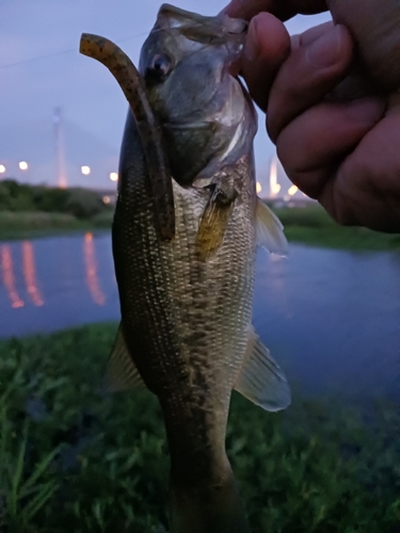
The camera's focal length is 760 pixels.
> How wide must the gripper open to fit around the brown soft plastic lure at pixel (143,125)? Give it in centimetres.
0.8 centimetres wide.
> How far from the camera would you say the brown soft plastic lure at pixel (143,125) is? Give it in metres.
Its depth is about 0.339 metres.
